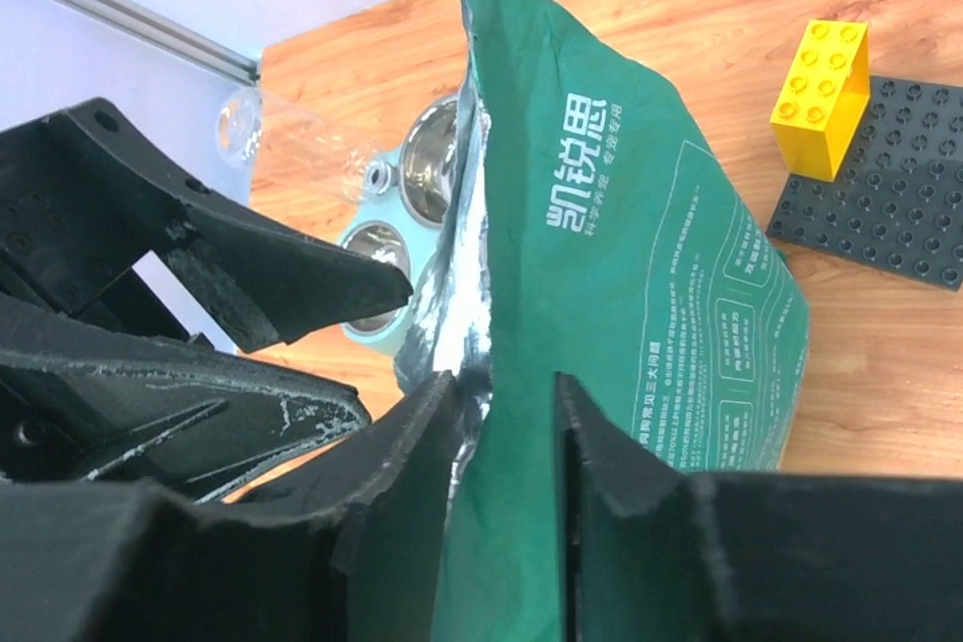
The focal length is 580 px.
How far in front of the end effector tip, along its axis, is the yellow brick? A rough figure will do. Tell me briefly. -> 9 in or so.
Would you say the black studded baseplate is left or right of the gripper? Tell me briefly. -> From what I can see, right.
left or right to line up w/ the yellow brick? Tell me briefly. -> From what I can see, right.
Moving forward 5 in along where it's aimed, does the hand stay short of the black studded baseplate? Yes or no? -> yes
